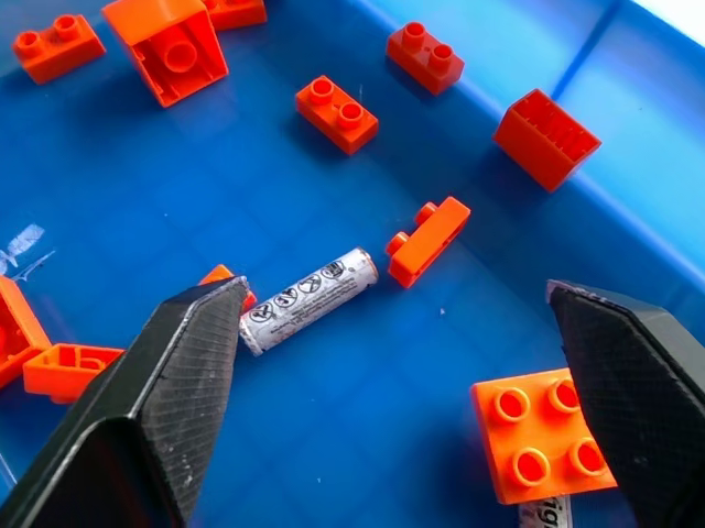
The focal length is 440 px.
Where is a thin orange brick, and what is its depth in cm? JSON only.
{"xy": [429, 241], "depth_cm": 14.1}
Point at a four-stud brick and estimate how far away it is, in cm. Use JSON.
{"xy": [534, 437], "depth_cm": 11.2}
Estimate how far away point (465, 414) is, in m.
0.133
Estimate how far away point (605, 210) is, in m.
0.154
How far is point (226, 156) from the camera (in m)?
0.166
